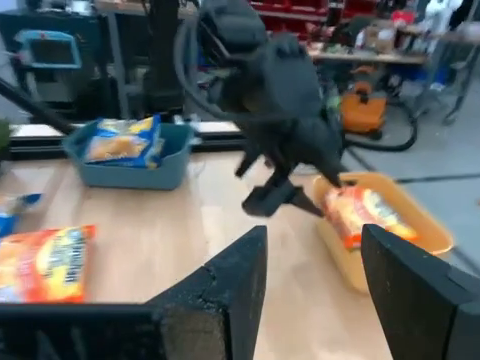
how much sideways and how much vertical for the gripper to target the orange-and-yellow crinkly plastic Maruchan packet at pixel <35, 268>
Use m. Count right and down as positive.
-0.294, 0.166

How far are the gripper fingertips from the yellow bin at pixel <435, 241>? Use m.
0.379

